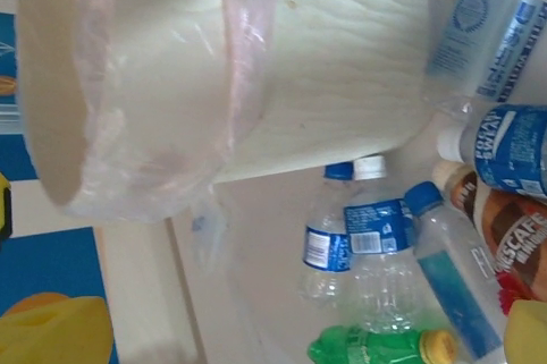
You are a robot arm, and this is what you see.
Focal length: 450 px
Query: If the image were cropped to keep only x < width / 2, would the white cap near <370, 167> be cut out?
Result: yes
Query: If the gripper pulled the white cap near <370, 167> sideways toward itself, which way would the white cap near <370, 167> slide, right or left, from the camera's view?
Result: left
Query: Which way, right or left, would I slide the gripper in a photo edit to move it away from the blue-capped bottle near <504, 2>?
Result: left
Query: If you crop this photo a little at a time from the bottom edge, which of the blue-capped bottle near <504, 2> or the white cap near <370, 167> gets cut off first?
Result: the white cap
